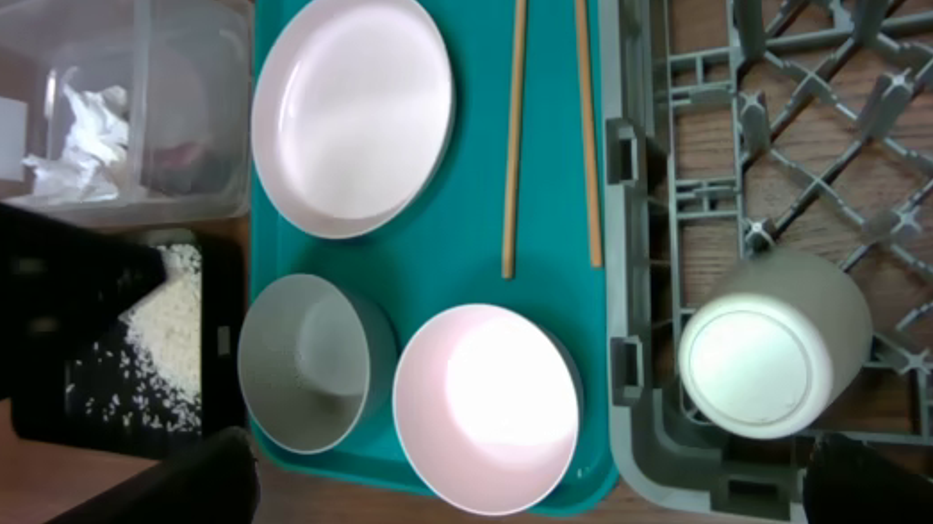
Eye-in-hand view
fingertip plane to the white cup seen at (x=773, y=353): 104 millimeters
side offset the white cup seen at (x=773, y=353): 88 millimeters right
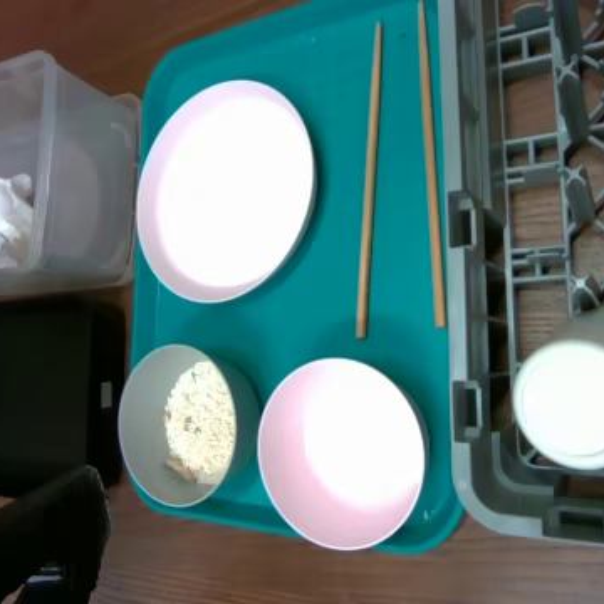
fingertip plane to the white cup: 117 millimeters
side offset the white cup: 99 millimeters right
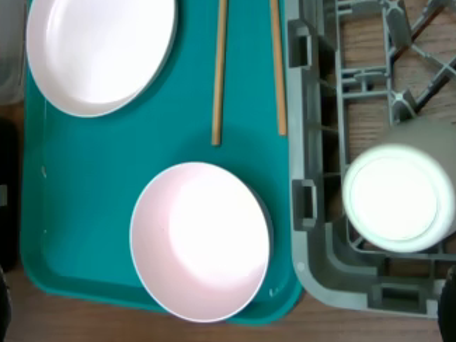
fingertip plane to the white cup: 119 millimeters
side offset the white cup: 95 millimeters right
